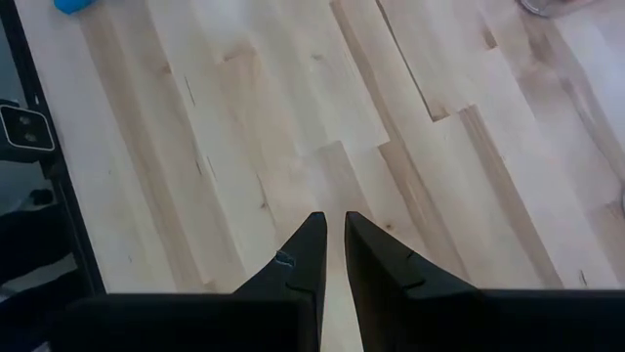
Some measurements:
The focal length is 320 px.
Is pixel (337, 230) more in the foreground than pixel (38, 18)?
1. No
2. Yes
-> 2
what depth is pixel (115, 278) at
1. 0.190 meters
2. 0.317 meters
-> 2
depth from camera for pixel (548, 264)
1. 0.282 meters
2. 0.440 meters
-> 1
